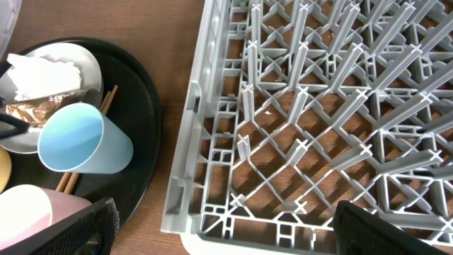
You're trying to reach the light blue cup. Move left or right?
A: left
B: right
Answer: A
how far forward along the tool axis is the light blue cup relative to the finger tips
A: 18.2 cm
B: 75.8 cm
C: 37.2 cm
Answer: A
Determine if the black tray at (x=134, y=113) is positioned left of the end effector.
A: Yes
B: No
Answer: A
How far does the arm still need to advance before the fingertips are even with the black tray?
A: 11.3 cm
B: 114.3 cm
C: 24.5 cm
D: 52.9 cm
Answer: C
